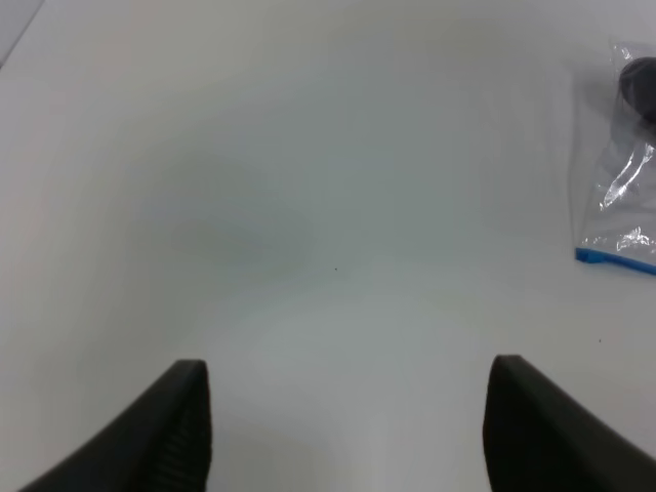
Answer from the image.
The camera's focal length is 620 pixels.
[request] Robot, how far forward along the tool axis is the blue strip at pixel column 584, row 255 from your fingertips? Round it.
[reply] 0.30 m
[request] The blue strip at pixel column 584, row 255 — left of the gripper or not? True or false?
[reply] false
